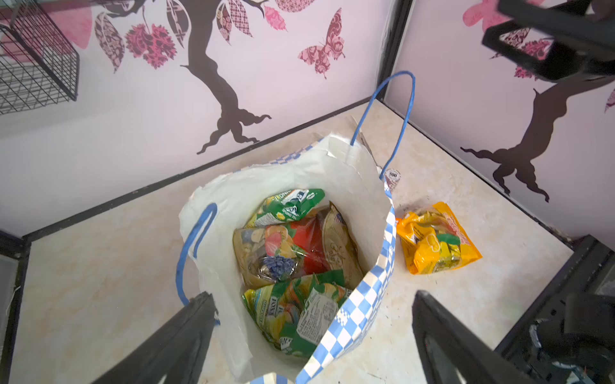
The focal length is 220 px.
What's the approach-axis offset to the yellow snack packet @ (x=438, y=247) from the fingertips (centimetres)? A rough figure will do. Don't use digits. Twenty-seven centimetres
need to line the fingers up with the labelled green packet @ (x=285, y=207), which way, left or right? Left
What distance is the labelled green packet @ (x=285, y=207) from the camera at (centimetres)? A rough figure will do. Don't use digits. Forty centimetres
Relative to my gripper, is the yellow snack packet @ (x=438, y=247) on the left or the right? Right
